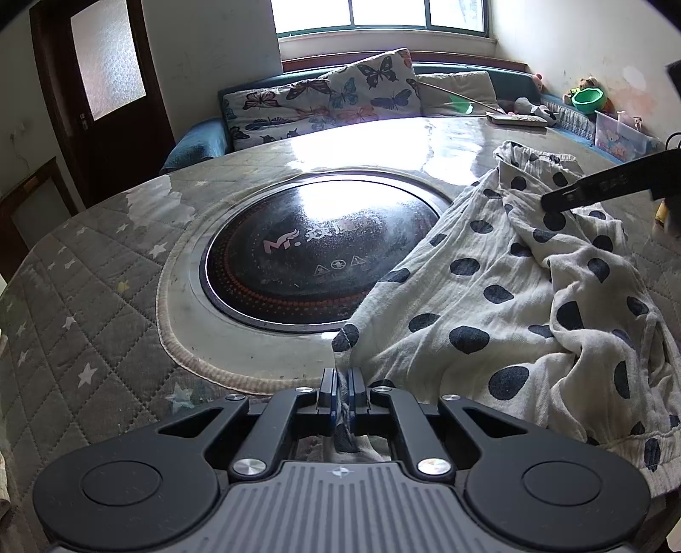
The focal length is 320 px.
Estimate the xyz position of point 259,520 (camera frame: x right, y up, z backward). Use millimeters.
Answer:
(-14, -38, -43)

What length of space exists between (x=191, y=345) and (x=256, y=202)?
0.20 metres

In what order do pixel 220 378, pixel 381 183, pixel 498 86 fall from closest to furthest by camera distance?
pixel 220 378 < pixel 381 183 < pixel 498 86

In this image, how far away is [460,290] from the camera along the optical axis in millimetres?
187

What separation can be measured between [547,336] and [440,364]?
6.7 centimetres

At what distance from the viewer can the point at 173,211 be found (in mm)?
363

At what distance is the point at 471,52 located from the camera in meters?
2.00

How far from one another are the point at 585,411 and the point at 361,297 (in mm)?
162

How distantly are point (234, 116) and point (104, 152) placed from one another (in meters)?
1.13

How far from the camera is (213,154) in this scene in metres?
1.09

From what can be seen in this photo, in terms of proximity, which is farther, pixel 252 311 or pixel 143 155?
pixel 143 155

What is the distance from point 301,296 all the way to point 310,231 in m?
0.09

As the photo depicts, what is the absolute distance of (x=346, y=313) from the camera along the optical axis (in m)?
0.21

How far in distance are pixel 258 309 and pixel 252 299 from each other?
13 millimetres

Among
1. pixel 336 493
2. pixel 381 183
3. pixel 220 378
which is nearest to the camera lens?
pixel 336 493

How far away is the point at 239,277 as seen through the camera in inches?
10.00

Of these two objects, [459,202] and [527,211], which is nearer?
[527,211]

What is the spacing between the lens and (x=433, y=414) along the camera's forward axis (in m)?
0.09

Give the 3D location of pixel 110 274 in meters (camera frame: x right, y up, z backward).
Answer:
(-0.259, 0.028, -0.281)

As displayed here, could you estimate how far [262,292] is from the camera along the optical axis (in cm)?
23.8

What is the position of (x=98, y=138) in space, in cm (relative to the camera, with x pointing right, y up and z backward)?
(-174.5, 115.3, -151.5)

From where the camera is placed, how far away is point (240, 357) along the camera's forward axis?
19.6cm

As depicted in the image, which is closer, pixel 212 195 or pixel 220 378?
pixel 220 378
